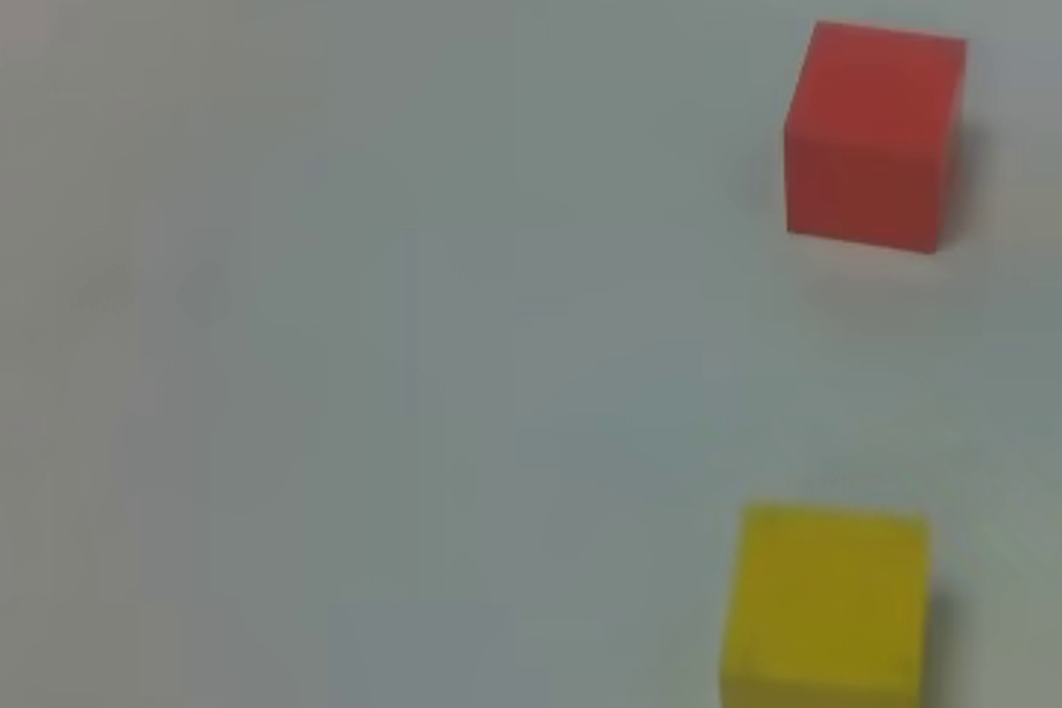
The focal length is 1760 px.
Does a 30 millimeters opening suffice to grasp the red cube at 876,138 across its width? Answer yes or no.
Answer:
no
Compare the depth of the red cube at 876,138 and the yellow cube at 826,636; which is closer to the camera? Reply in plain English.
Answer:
It's the yellow cube.
